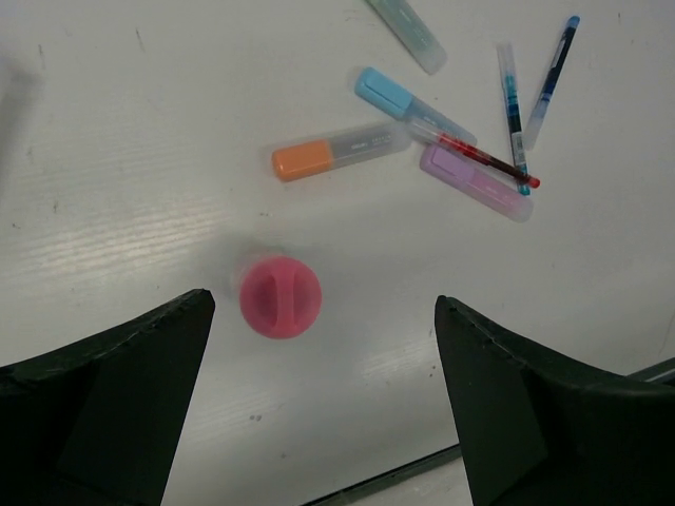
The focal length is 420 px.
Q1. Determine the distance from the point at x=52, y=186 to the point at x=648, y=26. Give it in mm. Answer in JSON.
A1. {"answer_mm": 575}

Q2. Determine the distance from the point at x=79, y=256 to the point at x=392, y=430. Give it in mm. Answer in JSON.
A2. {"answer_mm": 284}

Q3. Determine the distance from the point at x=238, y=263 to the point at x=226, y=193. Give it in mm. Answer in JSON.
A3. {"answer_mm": 54}

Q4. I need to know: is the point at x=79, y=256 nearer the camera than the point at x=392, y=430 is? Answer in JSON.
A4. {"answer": true}

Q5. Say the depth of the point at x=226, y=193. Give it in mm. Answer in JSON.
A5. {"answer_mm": 315}

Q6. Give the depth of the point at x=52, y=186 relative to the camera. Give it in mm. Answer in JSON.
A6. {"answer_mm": 282}

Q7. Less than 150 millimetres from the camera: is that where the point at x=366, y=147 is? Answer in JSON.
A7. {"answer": false}

